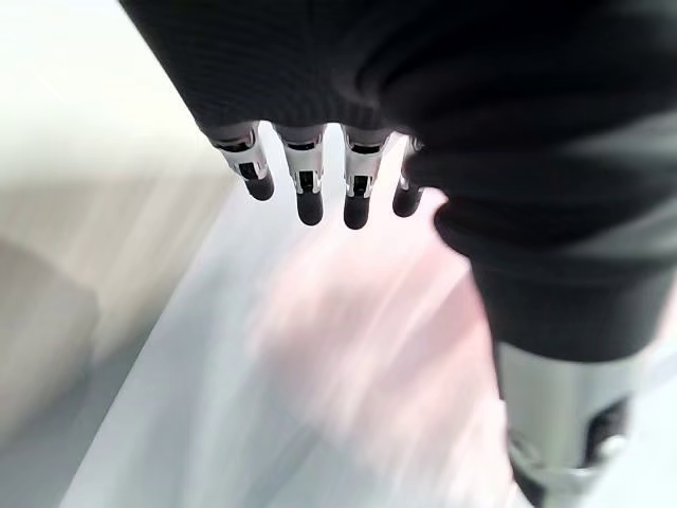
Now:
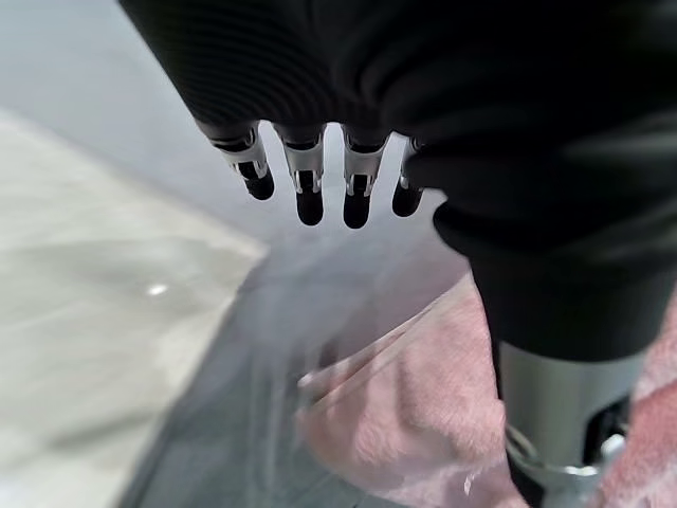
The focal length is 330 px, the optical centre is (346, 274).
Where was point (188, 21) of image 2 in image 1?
on the gripper
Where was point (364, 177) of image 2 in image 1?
on the gripper
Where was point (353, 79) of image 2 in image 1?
on the gripper
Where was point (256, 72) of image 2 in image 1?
on the gripper
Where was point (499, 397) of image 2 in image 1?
on the gripper
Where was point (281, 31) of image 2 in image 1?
on the gripper
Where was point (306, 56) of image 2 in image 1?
on the gripper
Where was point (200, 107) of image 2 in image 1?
on the gripper
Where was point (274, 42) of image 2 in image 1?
on the gripper
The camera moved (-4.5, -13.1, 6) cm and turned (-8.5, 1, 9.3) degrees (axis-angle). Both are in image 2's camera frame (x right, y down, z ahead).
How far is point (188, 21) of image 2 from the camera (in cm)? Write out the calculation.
Same point in image 1: it moves with the camera, so can't triangulate
Depth by eye: about 5.8 cm
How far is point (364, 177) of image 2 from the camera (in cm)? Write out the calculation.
Same point in image 1: it moves with the camera, so can't triangulate
Depth by eye: about 14.0 cm
